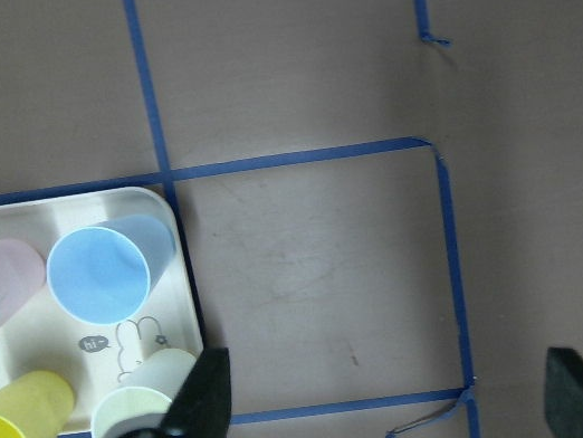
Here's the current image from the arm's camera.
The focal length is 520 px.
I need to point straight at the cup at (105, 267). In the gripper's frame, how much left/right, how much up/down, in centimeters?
Move 22.6 centimeters left and 5.6 centimeters down.
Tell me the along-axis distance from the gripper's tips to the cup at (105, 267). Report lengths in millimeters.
277 millimeters more.
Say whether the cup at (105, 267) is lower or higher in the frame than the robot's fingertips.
In the frame, the cup at (105, 267) appears higher than the robot's fingertips.
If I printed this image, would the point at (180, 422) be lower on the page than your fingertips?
Yes.
